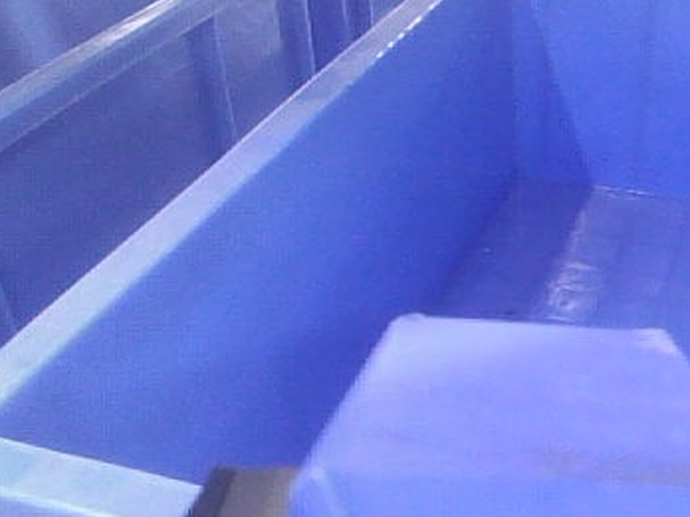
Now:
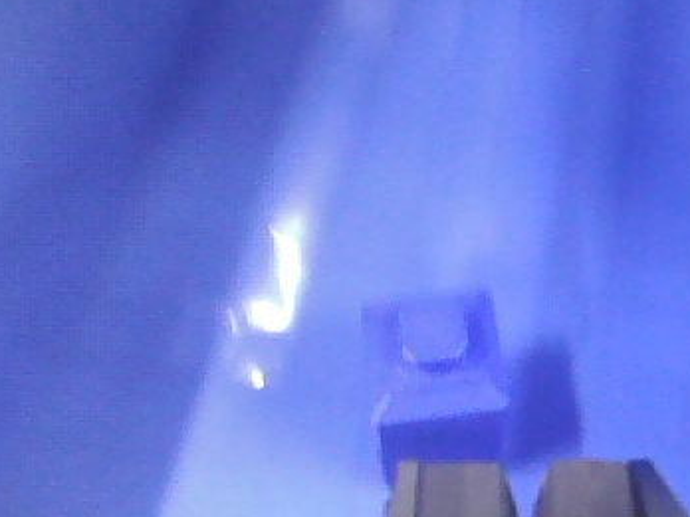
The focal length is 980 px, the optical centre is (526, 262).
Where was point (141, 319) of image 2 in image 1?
hidden
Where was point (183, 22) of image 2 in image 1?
[447, 252]
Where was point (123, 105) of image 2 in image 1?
[399, 298]
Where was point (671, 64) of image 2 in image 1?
out of view
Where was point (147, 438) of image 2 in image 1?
out of view
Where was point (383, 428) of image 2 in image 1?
out of view
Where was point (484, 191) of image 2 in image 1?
hidden
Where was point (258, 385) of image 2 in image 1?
out of view
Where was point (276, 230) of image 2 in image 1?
hidden
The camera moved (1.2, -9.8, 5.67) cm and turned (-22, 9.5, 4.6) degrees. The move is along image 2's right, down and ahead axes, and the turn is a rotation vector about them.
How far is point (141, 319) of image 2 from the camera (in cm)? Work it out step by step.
Same point in image 1: hidden, so can't triangulate
Depth by eye ~ 39.4 cm
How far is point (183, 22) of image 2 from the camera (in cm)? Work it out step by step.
Same point in image 1: (447, 252)
Lens distortion: small
Corrected for the turn = (447, 252) rotated by (22, -9.5, -4.6) degrees = (247, -138)
Parallax in y = -138 - 22 = -160 px
Pixels from centre = -138 - 262 = -400 px
Depth = (focal length * move down - pixels from centre * move ahead) / parallax = (980 * (-9.8) - (-400) * 5.67) / (-160) = (-9604 - (-2268)) / (-160) = -7336 / (-160) = 45.9 cm
